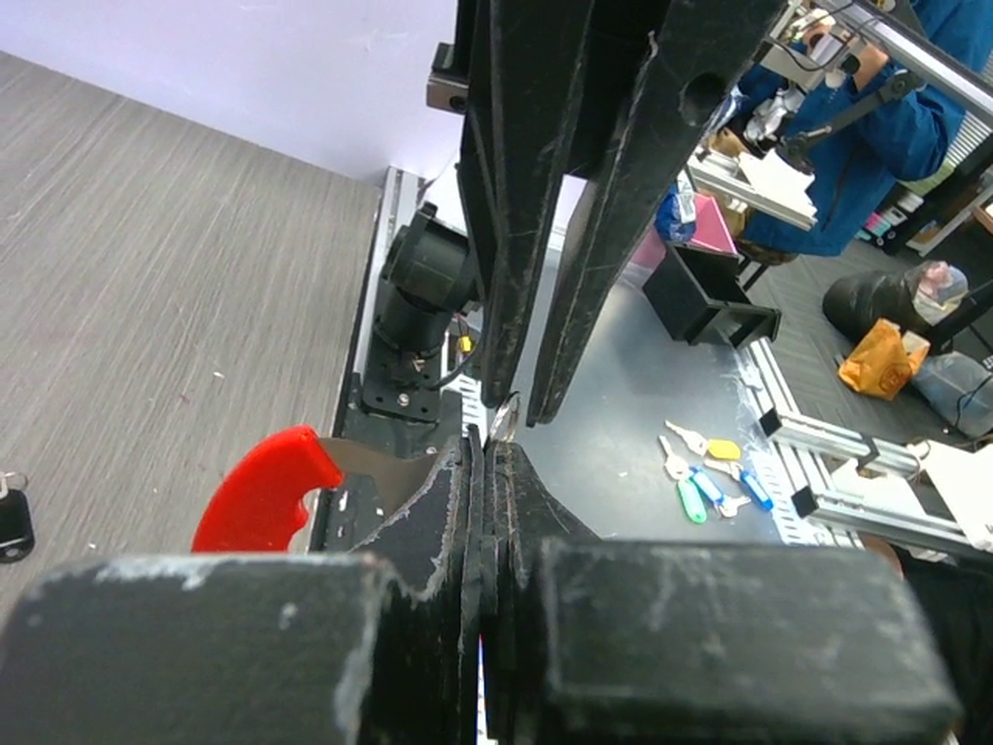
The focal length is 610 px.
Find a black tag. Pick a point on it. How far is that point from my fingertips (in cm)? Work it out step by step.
Where the fingertips would meet: pixel (484, 450), depth ≈ 14.9 cm
Black tag: pixel (16, 512), depth ≈ 35.9 cm
Ahead = object depth − fingertip depth = 35.9 − 14.9 = 21.0 cm
Right of the fingertips ≈ -28.4 cm
Down from the fingertips ≈ 6.4 cm
Straight-line distance = √(ahead² + right² + down²) = √(21.0² + (-28.4)² + 6.4²) = 35.9 cm
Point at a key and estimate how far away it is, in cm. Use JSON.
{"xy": [677, 469], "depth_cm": 63.3}
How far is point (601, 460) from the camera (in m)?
0.600
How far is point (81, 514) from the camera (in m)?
0.377
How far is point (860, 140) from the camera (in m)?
1.260
